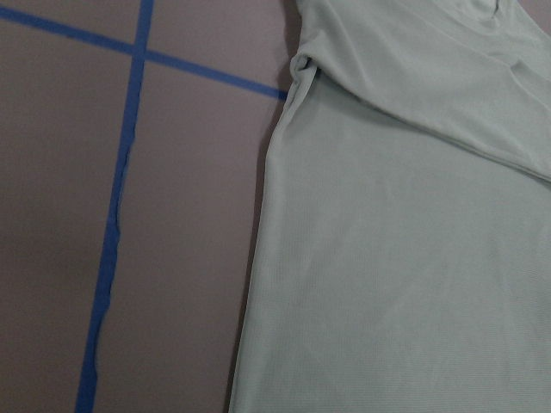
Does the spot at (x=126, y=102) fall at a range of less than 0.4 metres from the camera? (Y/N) Y
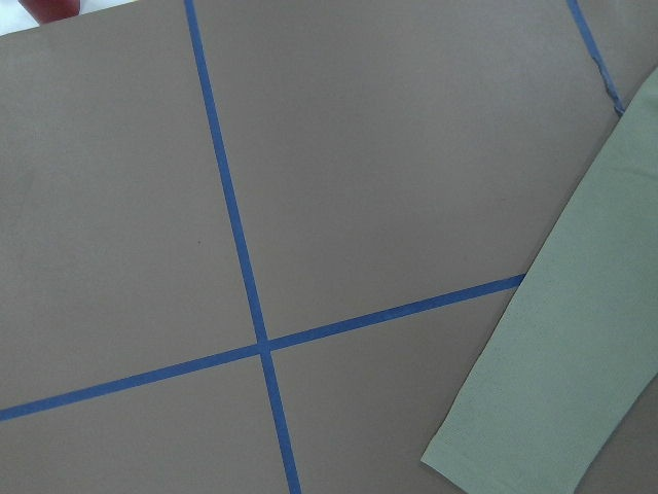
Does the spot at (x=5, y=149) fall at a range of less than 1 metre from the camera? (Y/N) Y
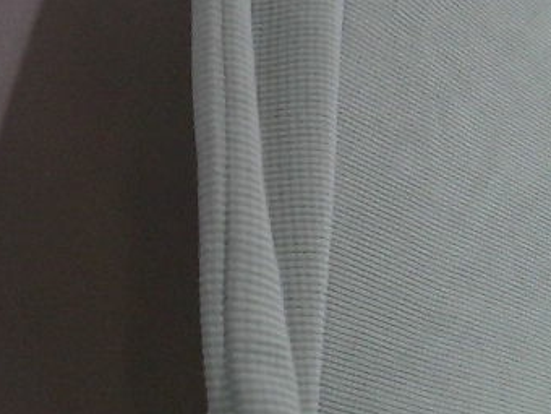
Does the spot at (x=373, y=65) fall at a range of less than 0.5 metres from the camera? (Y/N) Y
